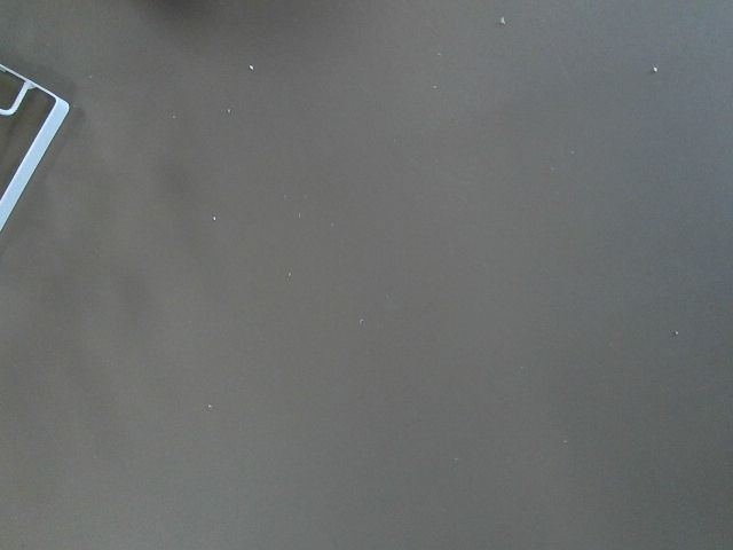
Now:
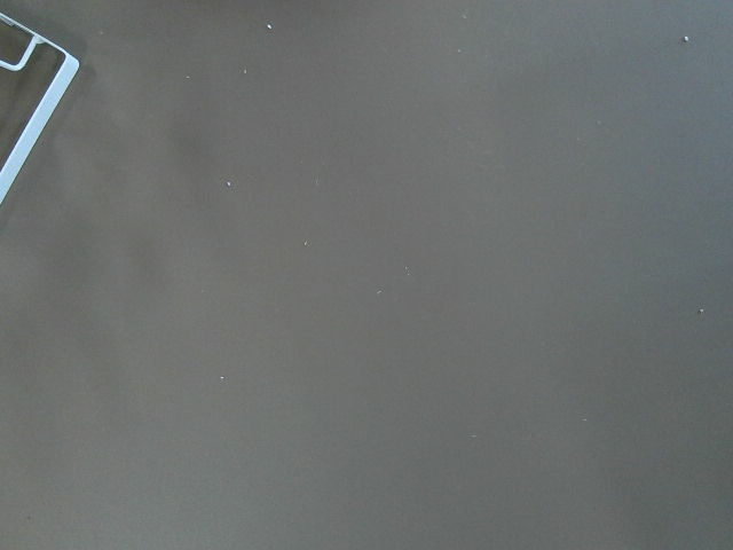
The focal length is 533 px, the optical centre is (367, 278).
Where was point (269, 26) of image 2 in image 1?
[251, 67]
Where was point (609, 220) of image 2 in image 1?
[584, 247]
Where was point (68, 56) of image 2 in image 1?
[58, 100]
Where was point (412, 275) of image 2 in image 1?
[393, 304]
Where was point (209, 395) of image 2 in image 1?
[197, 424]
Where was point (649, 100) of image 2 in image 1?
[620, 130]
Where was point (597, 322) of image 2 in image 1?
[574, 347]
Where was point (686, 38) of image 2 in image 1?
[655, 69]
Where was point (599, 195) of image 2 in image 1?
[573, 223]
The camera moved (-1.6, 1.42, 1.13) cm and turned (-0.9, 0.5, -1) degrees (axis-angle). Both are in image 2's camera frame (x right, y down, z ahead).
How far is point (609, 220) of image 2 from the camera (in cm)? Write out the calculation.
In image 1: (584, 247)
Lens distortion: small
With the camera's turn undone = (584, 247) rotated by (0.9, -0.5, 1) degrees = (579, 242)
Parallax in x = 579 - 609 = -30 px
Pixels from centre = 579 - 367 = 212 px
Depth = (focal length · move right - pixels from centre · move ahead) / parallax = (533 · (-1.6) - 212 · 1.13) / (-30) = (-852.8 - 239.56) / (-30) = -1092.36 / (-30) = 36.4 cm
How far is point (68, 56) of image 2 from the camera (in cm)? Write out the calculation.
In image 1: (58, 100)
Lens distortion: small
With the camera's turn undone = (58, 100) rotated by (0.9, -0.5, 1) degrees = (53, 84)
Parallax in y = 84 - 56 = 28 px
Pixels from centre = 84 - 278 = -194 px
Depth = (focal length · move down - pixels from centre · move ahead) / parallax = (533 · 1.42 - (-194) · 1.13) / 28 = (756.86 - (-219.22)) / 28 = 976.08 / 28 = 34.9 cm
